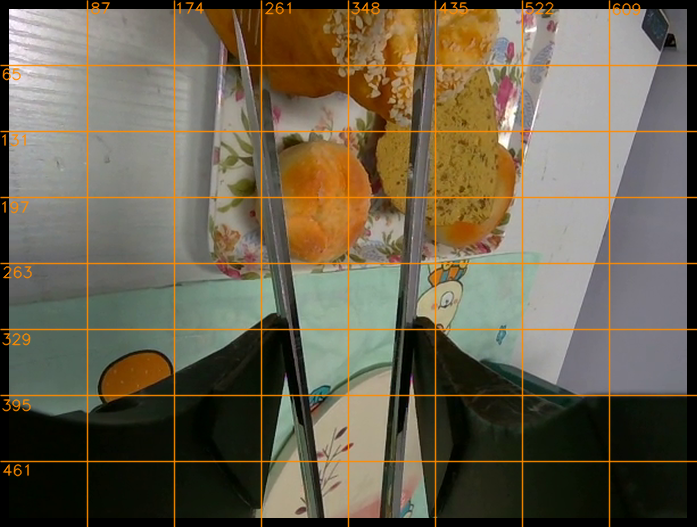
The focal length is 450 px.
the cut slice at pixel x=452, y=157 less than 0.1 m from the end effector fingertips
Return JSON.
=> {"result": false}
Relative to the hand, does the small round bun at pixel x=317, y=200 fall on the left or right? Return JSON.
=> {"result": "left"}
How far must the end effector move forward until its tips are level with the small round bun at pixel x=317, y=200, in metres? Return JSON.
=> {"result_m": 0.086}
